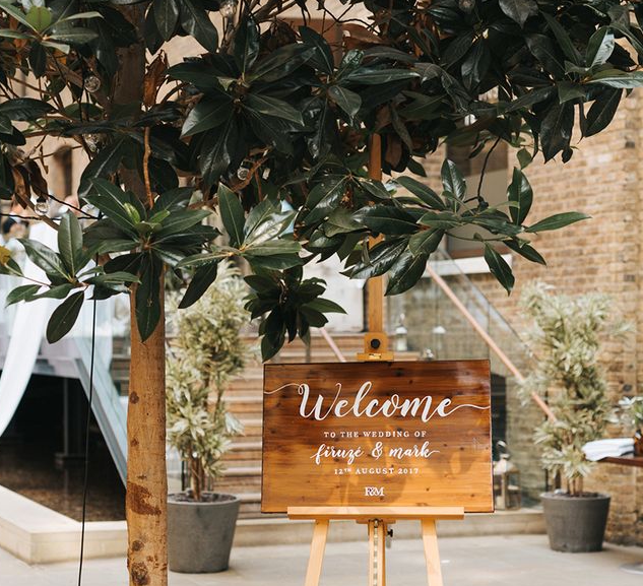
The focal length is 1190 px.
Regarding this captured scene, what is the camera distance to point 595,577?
797 cm

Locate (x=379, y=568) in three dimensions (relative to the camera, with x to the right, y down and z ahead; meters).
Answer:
(0.20, 0.95, 4.12)

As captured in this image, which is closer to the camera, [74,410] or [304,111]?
[304,111]

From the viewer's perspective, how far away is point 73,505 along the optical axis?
10.9 meters

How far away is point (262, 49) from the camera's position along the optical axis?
390 cm

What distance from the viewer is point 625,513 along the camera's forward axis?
921cm

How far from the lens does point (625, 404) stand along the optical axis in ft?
27.2

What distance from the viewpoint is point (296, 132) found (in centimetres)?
330

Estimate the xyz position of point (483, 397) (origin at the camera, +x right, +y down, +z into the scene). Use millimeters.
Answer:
(558, 362, 4107)

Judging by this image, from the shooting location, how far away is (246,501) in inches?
369

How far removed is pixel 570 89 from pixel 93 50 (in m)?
1.22

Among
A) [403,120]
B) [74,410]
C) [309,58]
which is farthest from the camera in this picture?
[74,410]

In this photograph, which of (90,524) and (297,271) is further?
(90,524)

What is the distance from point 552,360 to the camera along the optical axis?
8898 millimetres

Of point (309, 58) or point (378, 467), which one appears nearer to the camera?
point (309, 58)

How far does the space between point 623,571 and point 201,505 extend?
9.60 ft

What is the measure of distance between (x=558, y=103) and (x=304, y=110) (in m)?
0.68

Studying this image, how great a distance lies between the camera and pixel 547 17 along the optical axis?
3.10 m

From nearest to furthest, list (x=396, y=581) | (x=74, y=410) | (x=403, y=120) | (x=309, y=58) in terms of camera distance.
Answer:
(x=309, y=58) < (x=403, y=120) < (x=396, y=581) < (x=74, y=410)

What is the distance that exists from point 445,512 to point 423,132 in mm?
1306

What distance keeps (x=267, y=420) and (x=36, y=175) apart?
1171 mm

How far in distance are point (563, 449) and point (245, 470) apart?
2.58m

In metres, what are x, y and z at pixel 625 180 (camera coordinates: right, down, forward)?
(2.36, -0.88, 9.23)
